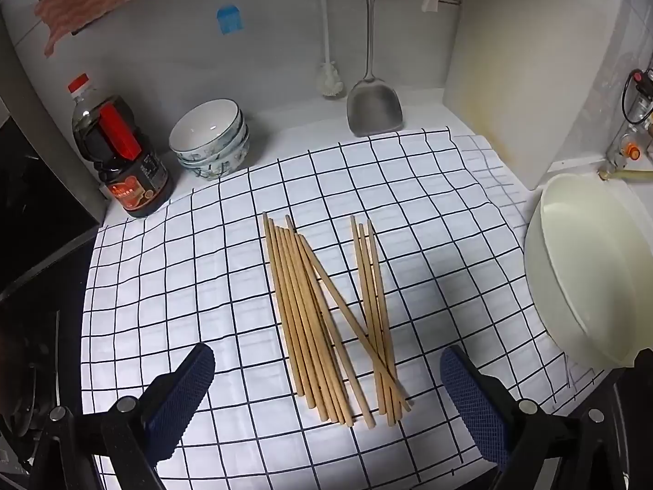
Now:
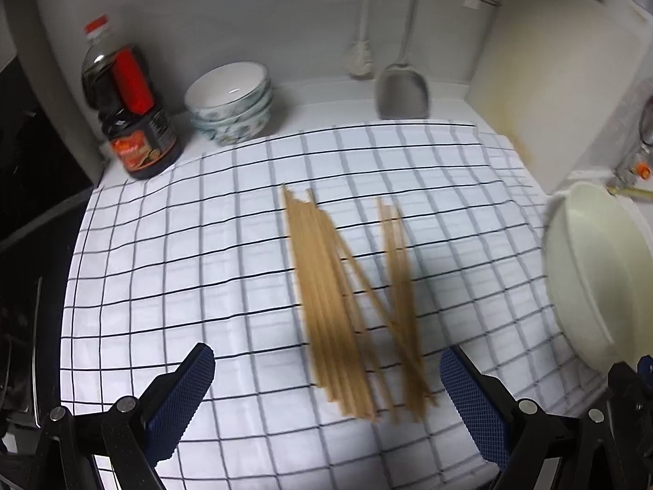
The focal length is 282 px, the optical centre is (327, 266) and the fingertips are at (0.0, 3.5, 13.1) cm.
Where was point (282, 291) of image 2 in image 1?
[265, 312]
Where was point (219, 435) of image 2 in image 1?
[217, 439]
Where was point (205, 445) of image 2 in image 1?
[207, 449]
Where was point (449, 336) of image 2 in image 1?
[423, 344]
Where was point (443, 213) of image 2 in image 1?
[416, 224]
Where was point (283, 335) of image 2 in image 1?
[267, 351]
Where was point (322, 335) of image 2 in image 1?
[301, 349]
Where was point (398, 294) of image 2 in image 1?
[371, 308]
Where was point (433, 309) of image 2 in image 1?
[407, 319]
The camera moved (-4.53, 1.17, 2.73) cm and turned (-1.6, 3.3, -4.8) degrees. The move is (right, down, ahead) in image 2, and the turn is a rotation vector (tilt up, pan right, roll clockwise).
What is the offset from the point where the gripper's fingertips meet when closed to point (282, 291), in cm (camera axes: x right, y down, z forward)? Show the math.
Same point in image 1: (265, 312)
Lens distortion: small
With the camera's turn undone = (265, 312) rotated by (1.6, -3.3, 4.8) degrees = (245, 298)
Shift in x = 245 − 282 = -37 px
Pixels from centre = 245 − 327 = -82 px
Depth = (focal length × move right − pixels from centre × move ahead) ÷ shift = (282 × (-4.53) − (-82) × 2.73) ÷ (-37) = (-1277.46 − (-223.86)) ÷ (-37) = -1053.6 ÷ (-37) = 28.5 cm
Right of the camera = (x − centre x) × depth ÷ focal length = (282 − 327) × 28.5 ÷ 282 = -4.5 cm
Down from the camera = (y − centre y) × depth ÷ focal length = (291 − 266) × 28.5 ÷ 282 = 2.5 cm
From the fingertips = (right, down, depth) − fingertips = (-4.5, 2.5, 28.5) − (0.0, 3.5, 13.1) = (-4.5, -1.0, 15.4) cm
Between the fingers? no
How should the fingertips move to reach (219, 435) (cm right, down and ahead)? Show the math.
Same point in image 1: (217, 439)
Lens distortion: too large to triangulate
Estimated depth ≈ 20.9 cm
Right of the camera ≈ -9.8 cm
Down from the camera ≈ 15.3 cm
From the fingertips = (right, down, depth) − fingertips = (-9.8, 15.3, 20.9) − (0.0, 3.5, 13.1) = (-9.8, 11.8, 7.8) cm
Between the fingers? no
